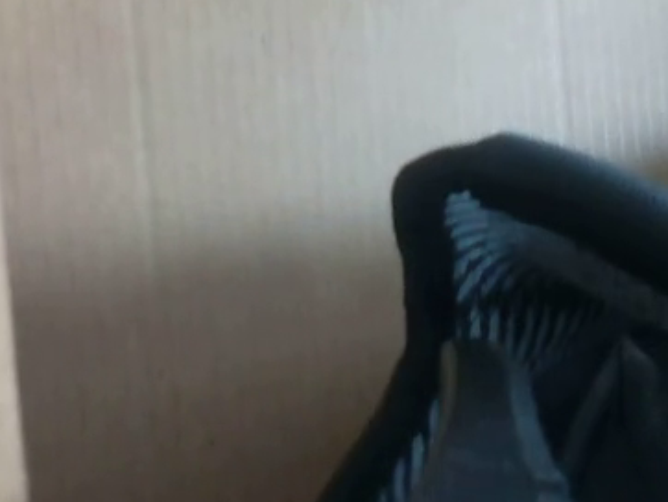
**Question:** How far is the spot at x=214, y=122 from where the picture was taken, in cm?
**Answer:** 21.7 cm or so.

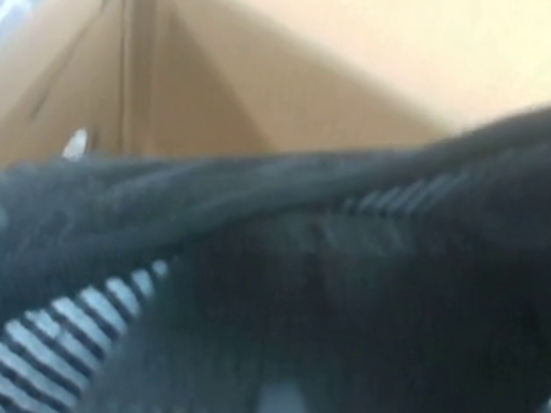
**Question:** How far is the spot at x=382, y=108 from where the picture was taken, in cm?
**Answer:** 34.3 cm or so.

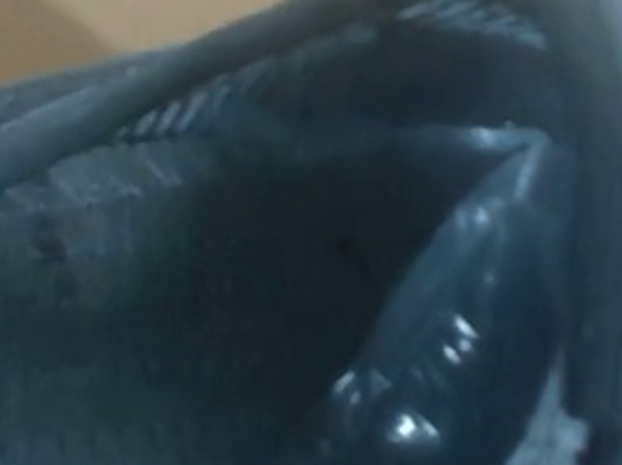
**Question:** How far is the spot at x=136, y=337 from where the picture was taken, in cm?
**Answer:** 15.1 cm or so.

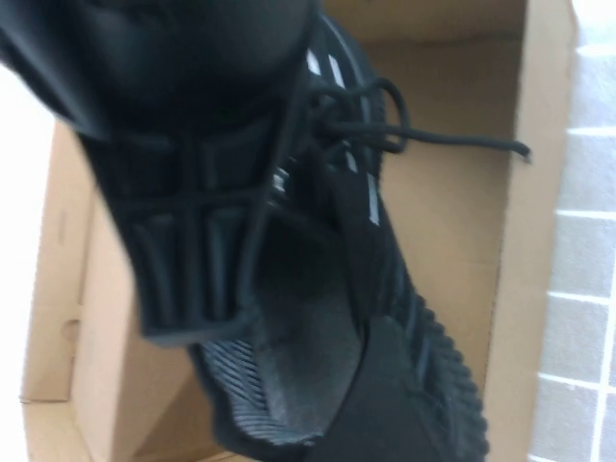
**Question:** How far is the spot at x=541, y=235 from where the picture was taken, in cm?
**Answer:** 30.7 cm or so.

